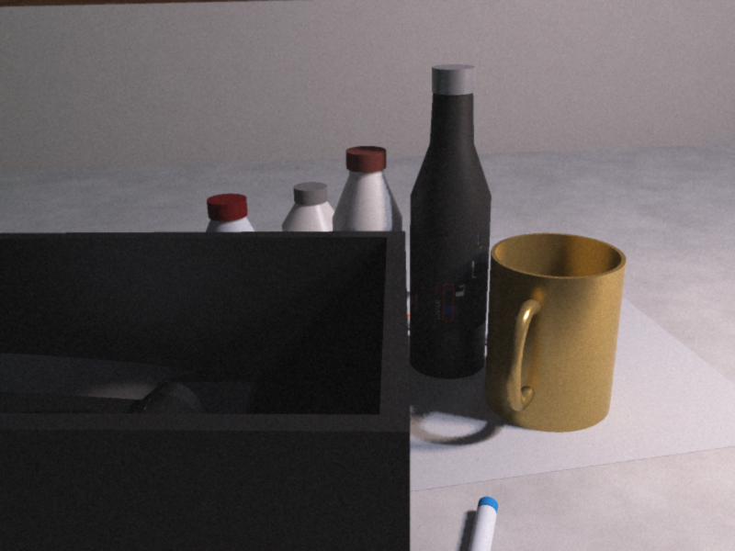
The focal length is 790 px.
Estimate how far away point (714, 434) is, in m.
0.53
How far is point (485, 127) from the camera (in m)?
1.29
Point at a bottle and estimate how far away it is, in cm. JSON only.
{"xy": [449, 237], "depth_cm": 56.3}
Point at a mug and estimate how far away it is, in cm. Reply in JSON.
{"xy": [556, 330], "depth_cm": 50.7}
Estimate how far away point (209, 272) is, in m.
0.57
